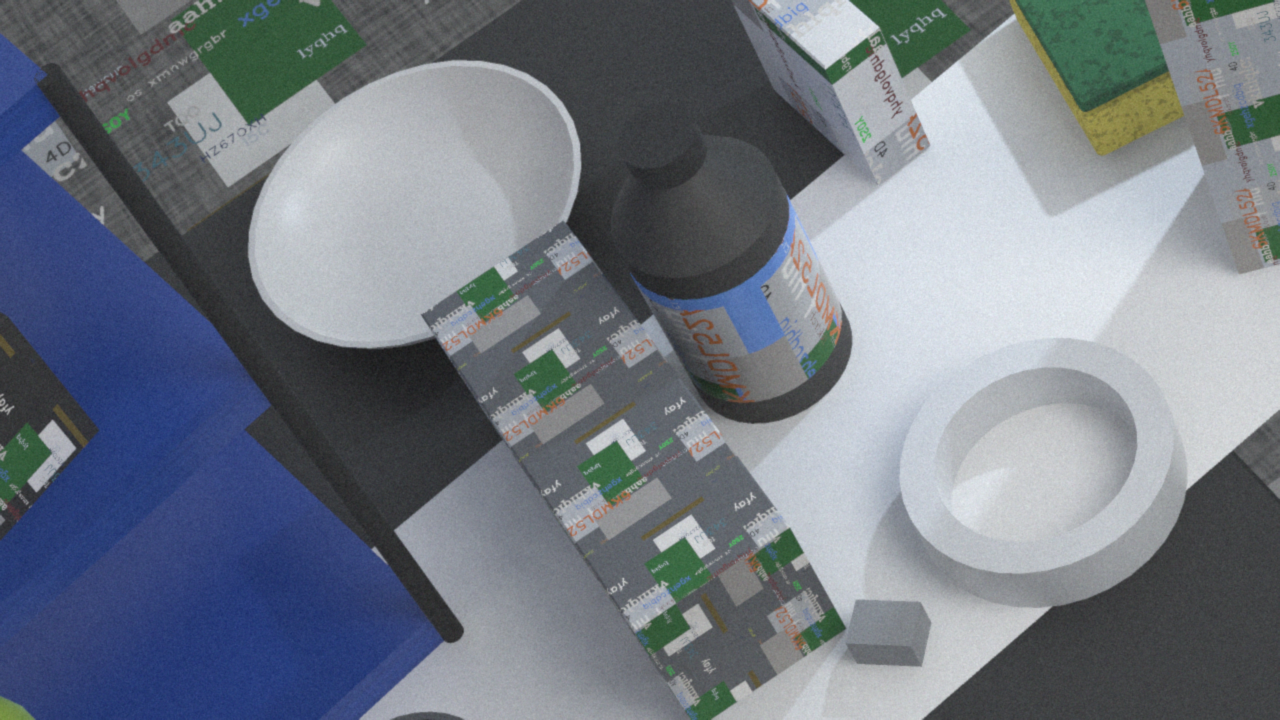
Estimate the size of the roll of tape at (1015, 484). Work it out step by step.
Actual size ≈ 10.1 cm
Edges: (916, 529), (1172, 416)
Apparent size = √((1172 - 916)² + (529 - 416)²) = 280 px
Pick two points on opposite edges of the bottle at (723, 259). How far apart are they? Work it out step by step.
Actual size ≈ 6.4 cm
Edges: (645, 299), (799, 222)
Apparent size = √((799 - 645)² + (299 - 222)²) = 172 px
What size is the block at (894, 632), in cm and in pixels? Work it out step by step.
Actual size ≈ 2.9 cm
Edges: (848, 631), (928, 634)
Apparent size = √((928 - 848)² + (634 - 631)²) = 80 px
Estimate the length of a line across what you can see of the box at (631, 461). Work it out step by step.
Actual size ≈ 19.7 cm
Edges: (498, 263), (775, 675)
Apparent size = √((775 - 498)² + (675 - 263)²) = 496 px
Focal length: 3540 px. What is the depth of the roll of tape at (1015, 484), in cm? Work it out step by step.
Distance from the camera = focal length × actual size / apparent size = 3540 × 10.1 / 280 = 127.7 cm
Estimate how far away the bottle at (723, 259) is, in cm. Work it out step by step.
Distance from the camera = focal length × actual size / apparent size = 3540 × 6.4 / 172 = 131.7 cm
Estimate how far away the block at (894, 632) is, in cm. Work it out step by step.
Distance from the camera = focal length × actual size / apparent size = 3540 × 2.9 / 80 = 128.3 cm
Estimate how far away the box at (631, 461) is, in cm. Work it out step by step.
Distance from the camera = focal length × actual size / apparent size = 3540 × 19.7 / 496 = 140.6 cm
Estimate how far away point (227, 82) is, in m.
2.730
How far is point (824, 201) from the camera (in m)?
1.428
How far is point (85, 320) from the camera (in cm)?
127.1
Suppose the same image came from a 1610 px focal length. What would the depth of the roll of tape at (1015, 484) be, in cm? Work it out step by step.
Distance from the camera = focal length × actual size / apparent size = 1610 × 10.1 / 280 = 58.1 cm
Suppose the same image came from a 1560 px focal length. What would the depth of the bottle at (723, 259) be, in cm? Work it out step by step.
Distance from the camera = focal length × actual size / apparent size = 1560 × 6.4 / 172 = 58.0 cm
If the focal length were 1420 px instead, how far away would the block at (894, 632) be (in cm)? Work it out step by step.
Distance from the camera = focal length × actual size / apparent size = 1420 × 2.9 / 80 = 51.5 cm
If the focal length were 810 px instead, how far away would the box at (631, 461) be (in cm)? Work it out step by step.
Distance from the camera = focal length × actual size / apparent size = 810 × 19.7 / 496 = 32.2 cm
